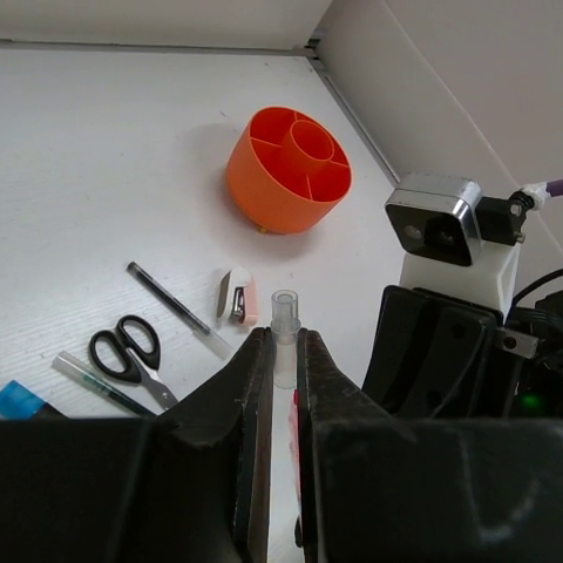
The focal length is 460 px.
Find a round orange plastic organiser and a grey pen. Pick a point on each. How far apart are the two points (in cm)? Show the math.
Round orange plastic organiser: pixel (289, 170), depth: about 55.1 cm
Grey pen: pixel (65, 363), depth: about 40.6 cm
Difference in the image plane: about 28.4 cm
Depth difference = 55.1 - 40.6 = 14.5 cm
Total distance = sqrt(difference in the image plane^2 + depth difference^2) = sqrt(28.4^2 + 14.5^2) = 31.9 cm
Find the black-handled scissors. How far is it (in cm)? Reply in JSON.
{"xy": [141, 363], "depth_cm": 44.3}
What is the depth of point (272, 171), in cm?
56.2
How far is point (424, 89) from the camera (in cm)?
79.9
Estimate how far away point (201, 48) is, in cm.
71.2
